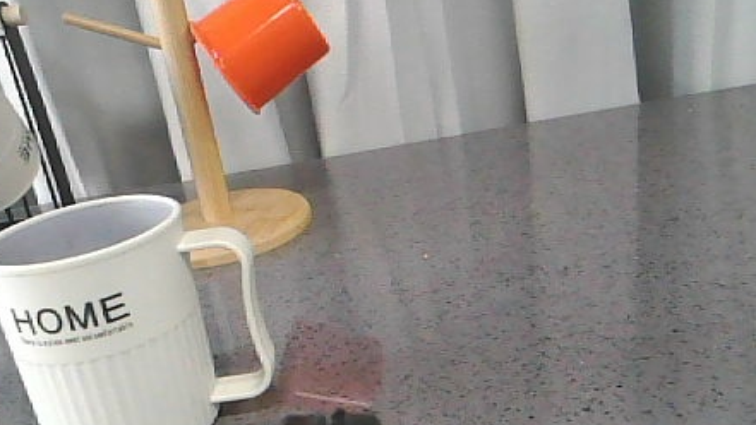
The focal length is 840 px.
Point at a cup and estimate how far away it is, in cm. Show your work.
Location: (112, 331)
Edges: (19, 370), (255, 277)
Apparent size = √((255 − 19)² + (370 − 277)²) = 254 px
Physical size ≈ 10.1 cm
Depth = focal length × physical size ÷ apparent size = 840 × 10.1 ÷ 254 = 33.4 cm
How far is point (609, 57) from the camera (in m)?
0.714
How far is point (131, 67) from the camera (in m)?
0.769
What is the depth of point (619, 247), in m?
0.472
